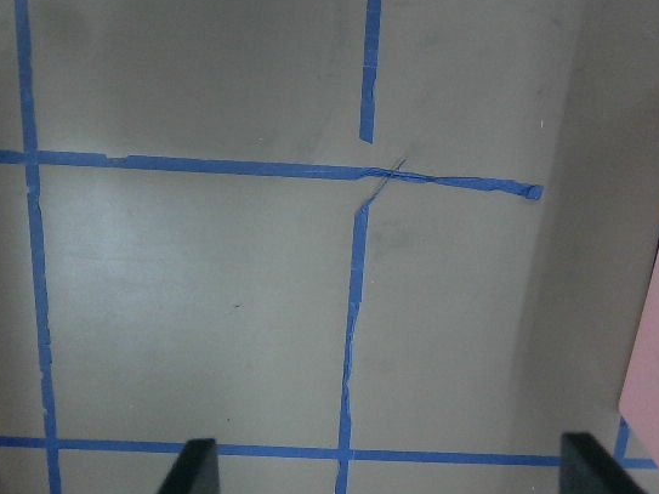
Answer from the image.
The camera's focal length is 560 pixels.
Range to the point at (47, 51)? -> Roughly 0.394 m from the viewpoint.
depth of the point at (301, 154) -> Around 0.411 m.
I'd like the distance from the camera to the point at (535, 216). -> Somewhere near 0.422 m.
Is the gap between the camera and the point at (191, 17) smaller than 0.2 m? -> No.
Could you estimate how far the point at (327, 191) is from the camera? -> 0.417 m, roughly.
How far back from the lens is the point at (27, 302)? -> Close to 0.439 m.
Estimate depth: the point at (517, 210). -> Its depth is about 0.421 m.
